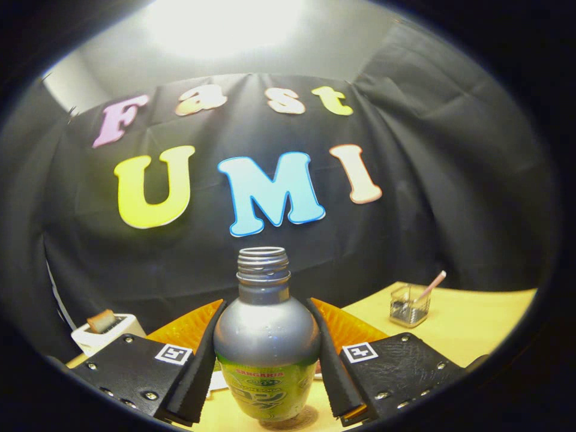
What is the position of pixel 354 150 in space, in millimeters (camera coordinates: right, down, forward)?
(313, -346, 827)

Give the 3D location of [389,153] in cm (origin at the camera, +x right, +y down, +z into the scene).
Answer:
(53.8, -37.5, 89.3)

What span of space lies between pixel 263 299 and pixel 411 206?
983 mm

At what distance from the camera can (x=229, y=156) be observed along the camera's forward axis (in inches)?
24.78

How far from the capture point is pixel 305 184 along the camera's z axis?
27.15 inches

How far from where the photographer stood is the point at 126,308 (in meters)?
0.41

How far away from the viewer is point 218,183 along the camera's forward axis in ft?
1.96

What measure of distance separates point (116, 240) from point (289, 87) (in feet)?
3.64

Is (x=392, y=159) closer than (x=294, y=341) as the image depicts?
No

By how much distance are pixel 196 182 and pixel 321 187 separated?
43.9 centimetres

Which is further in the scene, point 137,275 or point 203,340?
point 137,275

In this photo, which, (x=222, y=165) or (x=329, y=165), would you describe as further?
(x=329, y=165)

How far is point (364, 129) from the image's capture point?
90.4 cm

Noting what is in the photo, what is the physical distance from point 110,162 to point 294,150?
72.7 centimetres

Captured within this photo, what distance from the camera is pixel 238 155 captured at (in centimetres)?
64.0

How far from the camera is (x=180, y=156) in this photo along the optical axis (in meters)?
0.58

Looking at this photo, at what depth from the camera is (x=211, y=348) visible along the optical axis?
78 mm

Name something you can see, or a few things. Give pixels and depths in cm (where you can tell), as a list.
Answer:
- yellow table (478,327)
- silver bottle (267,351): 7.3 cm
- small clear glass container (409,308)
- white toaster-like box (109,330)
